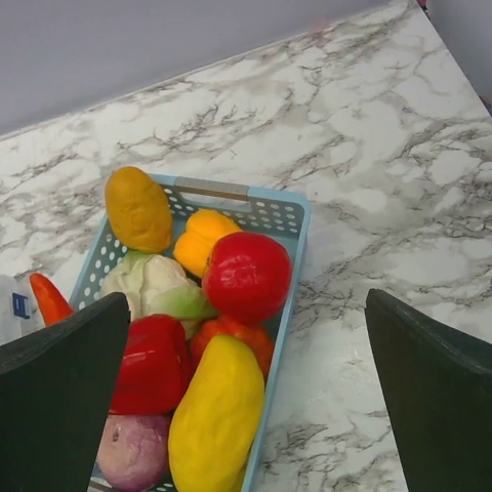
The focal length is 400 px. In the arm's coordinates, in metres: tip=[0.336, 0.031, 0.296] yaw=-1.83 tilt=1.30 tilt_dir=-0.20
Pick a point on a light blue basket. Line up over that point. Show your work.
Light blue basket: pixel (276, 214)
Where the gripper would land: (308, 381)
Offset right in the picture ≈ -0.020 m
Offset up in the picture ≈ 0.158 m
Picture right, in the arm's axes = (cos(yaw), sin(yaw)) = (cos(-1.83), sin(-1.83)) = (-0.256, -0.967)
Picture up, in the arm's axes = (-sin(yaw), cos(yaw)) = (0.967, -0.256)
Move = offset right × picture right + offset up × picture up = -0.020 × (-0.256, -0.967) + 0.158 × (0.967, -0.256) = (0.158, -0.021) m
Target = tip + move = (0.336, 0.031) + (0.158, -0.021) = (0.494, 0.010) m
Length of the move = √(0.158² + (-0.021)²) = 0.159 m
Lined up already (within 0.02 m)? 0.159 ≥ 0.02, so no
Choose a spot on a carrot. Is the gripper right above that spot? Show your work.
Carrot: pixel (55, 308)
Where the gripper would land: (308, 381)
Offset right in the picture ≈ -0.206 m
Offset up in the picture ≈ 0.053 m
Picture right, in the arm's axes = (cos(yaw), sin(yaw)) = (cos(-1.83), sin(-1.83)) = (-0.256, -0.967)
Picture up, in the arm's axes = (-sin(yaw), cos(yaw)) = (0.967, -0.256)
Move = offset right × picture right + offset up × picture up = -0.206 × (-0.256, -0.967) + 0.053 × (0.967, -0.256) = (0.104, 0.186) m
Target = tip + move = (0.336, 0.031) + (0.104, 0.186) = (0.440, 0.217) m
Length of the move = √(0.104² + 0.186²) = 0.213 m
Lined up (within 0.02 m)? 0.213 ≥ 0.02, so no
